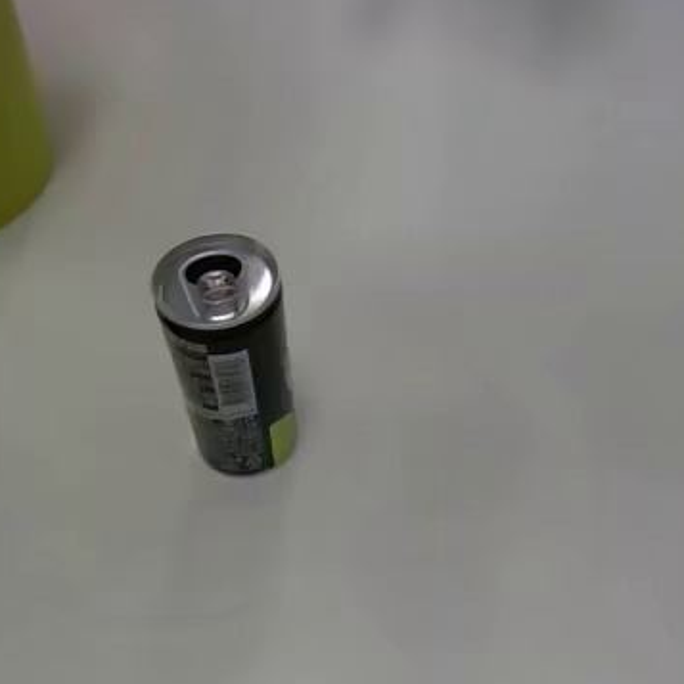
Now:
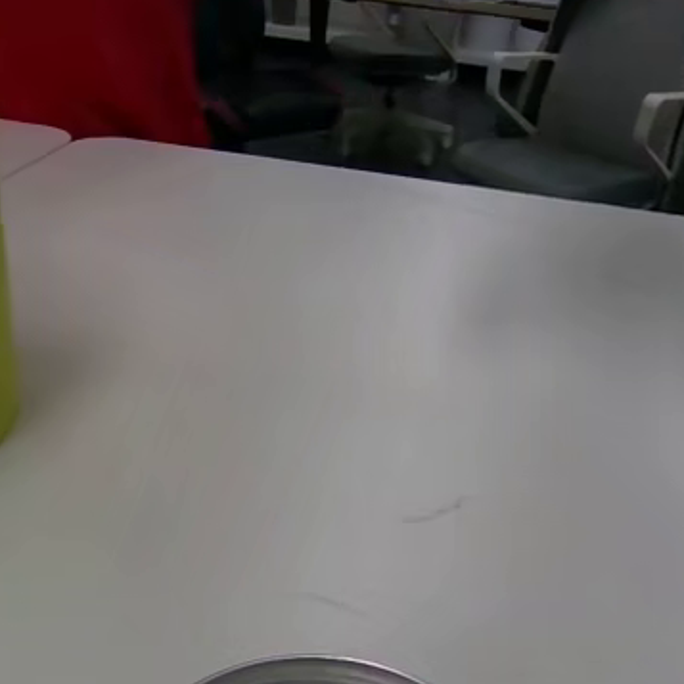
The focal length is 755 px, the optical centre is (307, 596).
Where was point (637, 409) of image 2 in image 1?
[484, 71]
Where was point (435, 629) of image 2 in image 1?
[323, 251]
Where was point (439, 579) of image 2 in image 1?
[328, 221]
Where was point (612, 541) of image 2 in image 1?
[441, 180]
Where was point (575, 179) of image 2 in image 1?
out of view
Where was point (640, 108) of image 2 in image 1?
out of view
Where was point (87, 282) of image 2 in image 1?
[69, 22]
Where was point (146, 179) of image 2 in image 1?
out of view
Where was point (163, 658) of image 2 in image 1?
hidden
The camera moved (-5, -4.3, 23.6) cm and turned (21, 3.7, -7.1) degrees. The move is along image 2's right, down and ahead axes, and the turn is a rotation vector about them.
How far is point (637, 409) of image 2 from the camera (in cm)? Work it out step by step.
In image 1: (484, 71)
Lens distortion: small
With the camera's turn undone = (484, 71) rotated by (-21, -3.7, 7.1) degrees = (448, 432)
Disparity in x = 448 - 637 = -189 px
Pixels from centre = 448 - 307 = 141 px
Depth = (focal length * move right - pixels from centre * move ahead) / disparity = (755 * (-5) - 141 * 23.6) / (-189) = (-3775 - 3327.6) / (-189) = -7102.6 / (-189) = 37.6 cm
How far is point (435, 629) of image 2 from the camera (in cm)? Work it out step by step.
In image 1: (323, 251)
Lens distortion: small
With the camera's turn undone = (323, 251) rotated by (-21, -3.7, 7.1) degrees = (297, 550)
Disparity in x = 297 - 435 = -138 px
Pixels from centre = 297 - 307 = -10 px
Depth = (focal length * move right - pixels from centre * move ahead) / disparity = (755 * (-5) - (-10) * 23.6) / (-138) = (-3775 - (-236)) / (-138) = -3539 / (-138) = 25.6 cm
